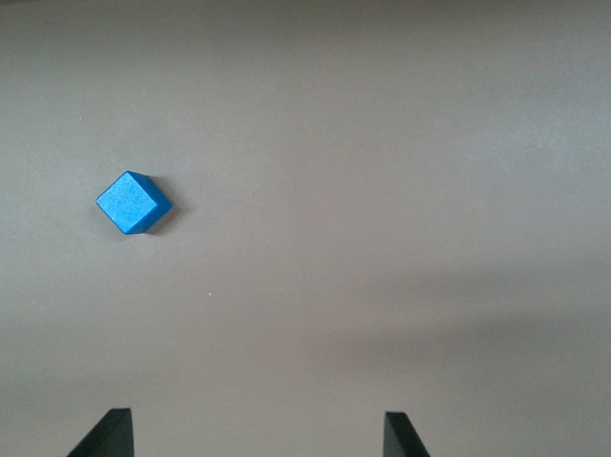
Operator question: how far should I jog the arm left/right and up/down to center on the blue block at pixel x=135, y=203?
1: right 0.15 meters / up 0.09 meters 2: left 0.15 meters / down 0.09 meters 3: left 0.15 meters / up 0.09 meters 4: right 0.15 meters / down 0.09 meters
=> 3
What's the along-axis gap between the gripper tips and the blue block at pixel x=135, y=203?
1: 0.10 meters 2: 0.17 meters 3: 0.29 meters
=> 3
